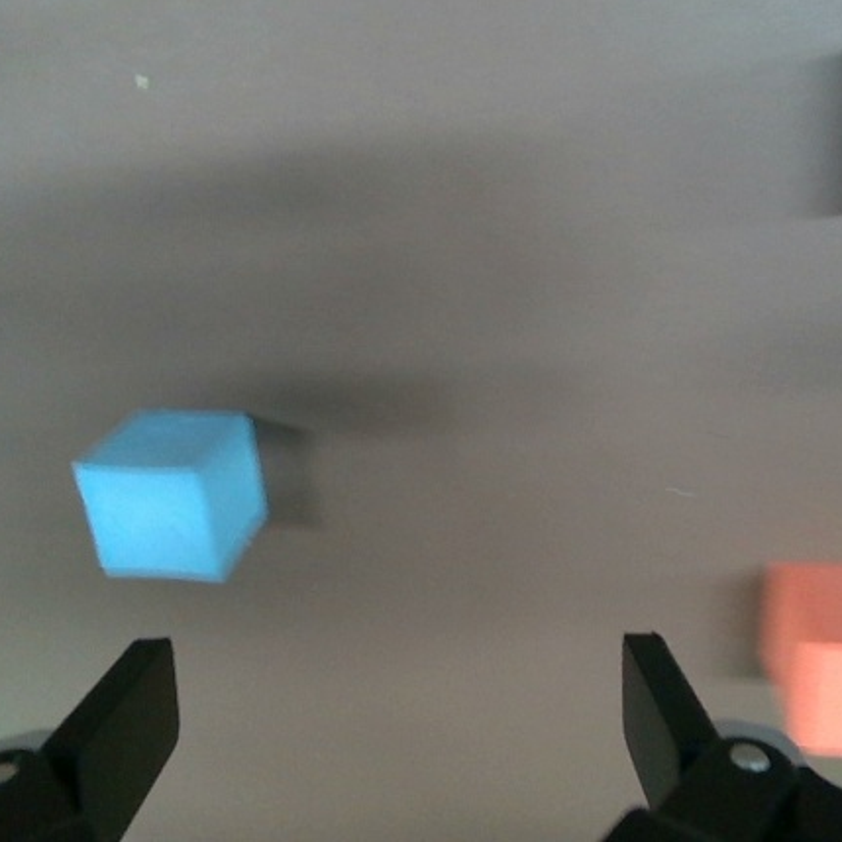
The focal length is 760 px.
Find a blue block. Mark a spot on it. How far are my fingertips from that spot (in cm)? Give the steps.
Where the fingertips would meet: pixel (400, 650), depth ≈ 16.4 cm
Blue block: pixel (173, 493), depth ≈ 33.4 cm
Ahead = object depth − fingertip depth = 33.4 − 16.4 = 17.0 cm
Right of the fingertips ≈ -11.1 cm
Down from the fingertips ≈ -0.7 cm
Total distance = √(ahead² + right² + down²) = √(17.0² + (-11.1)² + (-0.7)²) = 20.3 cm
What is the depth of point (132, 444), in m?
0.36
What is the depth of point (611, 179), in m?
0.32
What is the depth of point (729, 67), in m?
0.29
